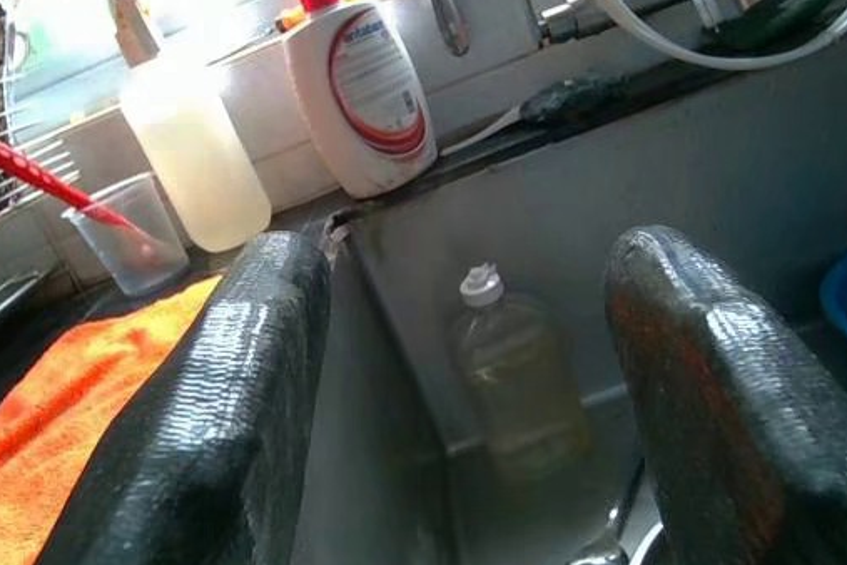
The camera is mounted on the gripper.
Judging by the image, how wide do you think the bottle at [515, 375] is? 7.4 cm or so.
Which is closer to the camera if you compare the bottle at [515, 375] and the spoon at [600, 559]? The closer one is the spoon.
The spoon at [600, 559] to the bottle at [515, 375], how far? I get 12.7 cm.
